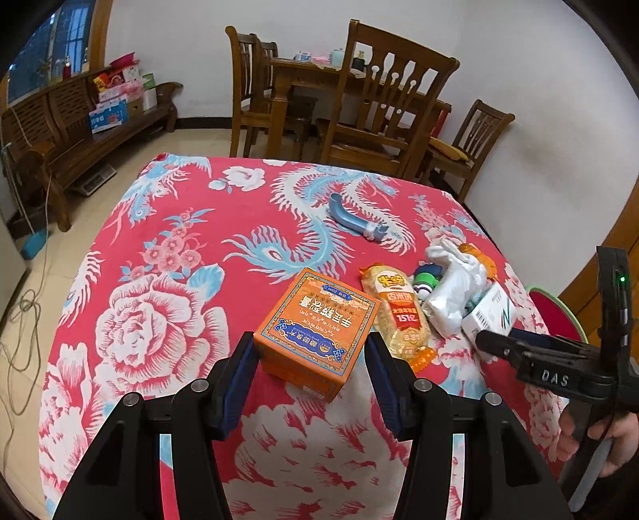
[INFO] estimated 3D distance, the point at (444, 161) to the point at (409, 149) (cm): 52
[INFO] spatial distance the point at (447, 441) to the point at (132, 251) (cm): 26
[INFO] straight-line distance the point at (388, 480) to the point at (479, 101) (cm): 208
[INFO] the point at (132, 251) compared to the point at (388, 480), nearer: point at (388, 480)
[INFO] the point at (520, 215) range from camera (cm): 105
